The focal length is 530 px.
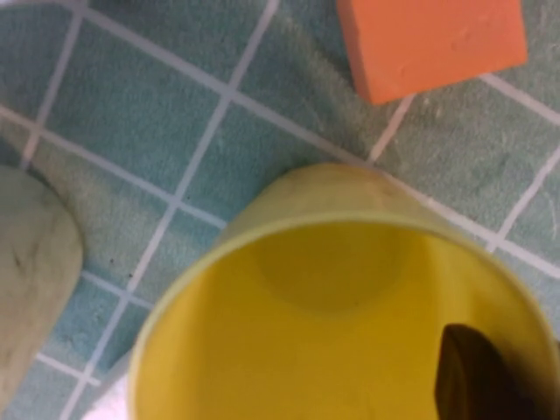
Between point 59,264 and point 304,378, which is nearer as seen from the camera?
point 304,378

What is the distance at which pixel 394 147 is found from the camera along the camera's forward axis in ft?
0.624

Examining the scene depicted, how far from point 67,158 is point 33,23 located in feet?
0.155

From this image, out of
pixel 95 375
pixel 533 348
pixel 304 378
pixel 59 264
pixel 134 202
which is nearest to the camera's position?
pixel 533 348

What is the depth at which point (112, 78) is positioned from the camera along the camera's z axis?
187 mm

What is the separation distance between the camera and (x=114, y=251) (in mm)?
206

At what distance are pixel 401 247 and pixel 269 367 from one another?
6.4 cm

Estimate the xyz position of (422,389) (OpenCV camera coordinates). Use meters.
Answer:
(0.039, 0.046, 0.141)

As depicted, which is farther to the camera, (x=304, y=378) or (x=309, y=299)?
(x=309, y=299)

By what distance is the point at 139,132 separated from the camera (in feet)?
0.631

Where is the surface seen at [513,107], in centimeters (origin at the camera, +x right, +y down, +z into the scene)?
(8.3, -3.8, 18.5)

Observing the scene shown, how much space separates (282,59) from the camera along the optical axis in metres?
0.180

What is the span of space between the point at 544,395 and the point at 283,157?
120 millimetres

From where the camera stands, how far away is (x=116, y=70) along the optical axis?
0.186 meters

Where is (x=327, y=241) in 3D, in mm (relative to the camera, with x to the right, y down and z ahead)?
(19, 8, 188)

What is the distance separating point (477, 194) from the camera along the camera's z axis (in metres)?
0.195

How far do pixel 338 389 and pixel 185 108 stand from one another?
0.354ft

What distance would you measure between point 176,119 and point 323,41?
5.8cm

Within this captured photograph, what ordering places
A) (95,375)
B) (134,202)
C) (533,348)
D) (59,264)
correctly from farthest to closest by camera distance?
(95,375)
(134,202)
(59,264)
(533,348)

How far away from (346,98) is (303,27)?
28 mm

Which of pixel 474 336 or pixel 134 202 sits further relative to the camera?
pixel 134 202

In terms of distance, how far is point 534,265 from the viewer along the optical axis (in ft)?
0.665

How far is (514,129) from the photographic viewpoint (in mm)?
188
